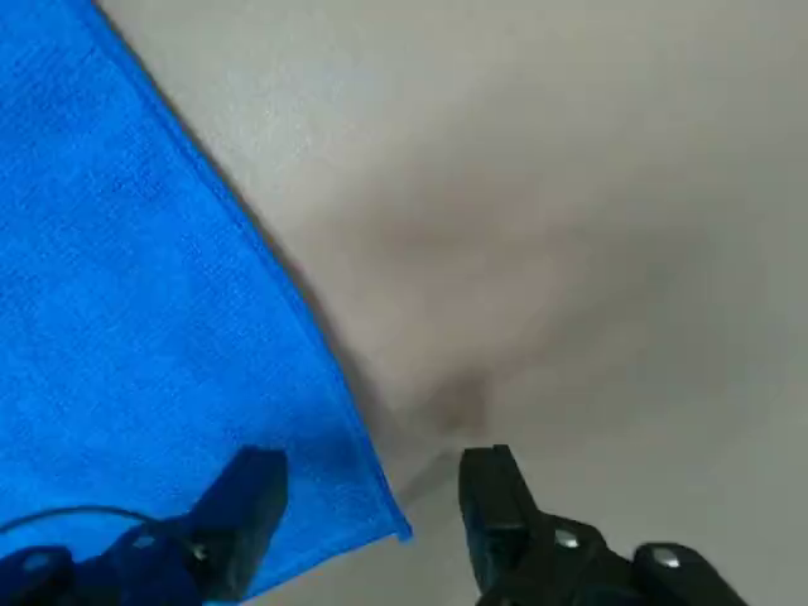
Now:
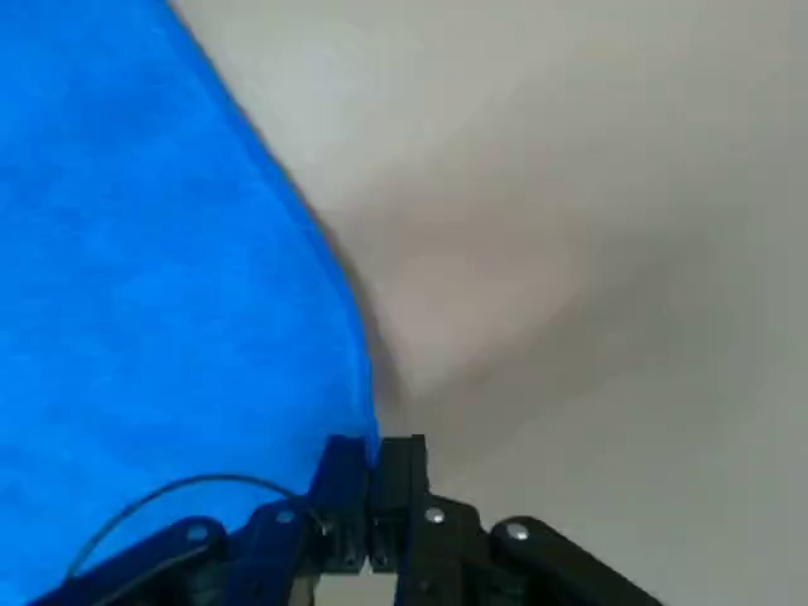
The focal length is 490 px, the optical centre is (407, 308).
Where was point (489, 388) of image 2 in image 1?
[459, 403]
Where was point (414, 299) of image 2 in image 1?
[372, 309]
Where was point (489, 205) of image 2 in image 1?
[449, 203]
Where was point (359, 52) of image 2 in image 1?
[297, 38]
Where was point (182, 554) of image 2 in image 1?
on the gripper
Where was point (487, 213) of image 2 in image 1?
[448, 212]
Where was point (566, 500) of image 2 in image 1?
hidden
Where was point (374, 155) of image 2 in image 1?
[319, 152]
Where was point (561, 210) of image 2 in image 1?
[528, 206]
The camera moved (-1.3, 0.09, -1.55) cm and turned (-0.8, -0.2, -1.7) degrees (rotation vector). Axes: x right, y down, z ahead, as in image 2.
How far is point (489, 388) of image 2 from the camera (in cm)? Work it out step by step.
Match in image 1: (459, 403)
Lens distortion: small
With the camera's turn undone = (459, 403) rotated by (0.8, 0.2, 1.7) degrees = (458, 397)
Parallax in x = 458 − 489 = -31 px
Pixels from centre = 458 − 407 = 51 px
Depth = (focal length × move right − pixels from centre × move ahead) / parallax = (490 × (-1.3) − 51 × (-1.55)) / (-31) = (-637 − (-79.05)) / (-31) = -557.95 / (-31) = 18.0 cm
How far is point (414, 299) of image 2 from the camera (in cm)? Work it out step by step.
Match in image 1: (372, 309)
Lens distortion: small
With the camera's turn undone = (372, 309) rotated by (0.8, 0.2, 1.7) degrees = (374, 301)
Parallax in x = 374 − 414 = -40 px
Pixels from centre = 374 − 407 = -33 px
Depth = (focal length × move right − pixels from centre × move ahead) / parallax = (490 × (-1.3) − (-33) × (-1.55)) / (-40) = (-637 − 51.15) / (-40) = -688.15 / (-40) = 17.2 cm
